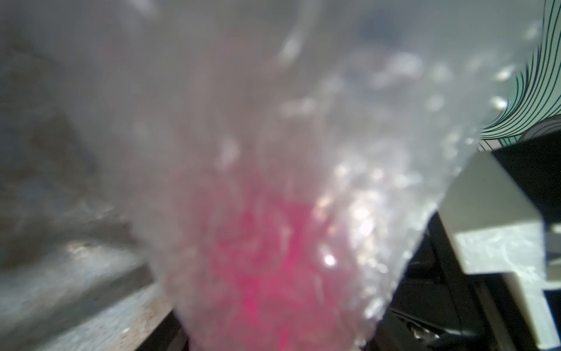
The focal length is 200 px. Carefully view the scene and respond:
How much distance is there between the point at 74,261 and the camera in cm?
6.4

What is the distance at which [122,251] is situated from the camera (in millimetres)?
73

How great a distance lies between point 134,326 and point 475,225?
0.15 m

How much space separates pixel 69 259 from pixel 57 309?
0.74 inches

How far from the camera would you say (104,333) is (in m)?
0.08

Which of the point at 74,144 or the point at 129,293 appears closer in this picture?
the point at 74,144

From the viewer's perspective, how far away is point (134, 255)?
7.7 centimetres

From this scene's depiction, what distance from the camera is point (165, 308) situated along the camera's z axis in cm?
10.0

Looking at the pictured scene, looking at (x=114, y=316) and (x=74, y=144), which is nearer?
(x=74, y=144)

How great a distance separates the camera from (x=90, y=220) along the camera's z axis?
0.203ft

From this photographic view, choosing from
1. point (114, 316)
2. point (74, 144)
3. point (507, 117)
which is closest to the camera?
point (74, 144)

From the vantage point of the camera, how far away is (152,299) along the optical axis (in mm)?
92

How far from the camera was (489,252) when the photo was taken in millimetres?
67

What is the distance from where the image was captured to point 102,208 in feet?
0.21

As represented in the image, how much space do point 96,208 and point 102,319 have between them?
49 millimetres

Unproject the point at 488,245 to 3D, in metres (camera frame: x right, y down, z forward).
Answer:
(0.071, 0.021, 0.066)

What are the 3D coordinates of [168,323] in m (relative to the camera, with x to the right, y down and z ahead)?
(-0.039, 0.048, 0.069)

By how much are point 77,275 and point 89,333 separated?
0.03 m

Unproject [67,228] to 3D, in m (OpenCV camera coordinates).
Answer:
(-0.063, 0.014, 0.059)

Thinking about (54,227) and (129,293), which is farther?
(129,293)

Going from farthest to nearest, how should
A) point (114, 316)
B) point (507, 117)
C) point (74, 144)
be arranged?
point (507, 117) > point (114, 316) > point (74, 144)

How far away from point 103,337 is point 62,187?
6.8 cm
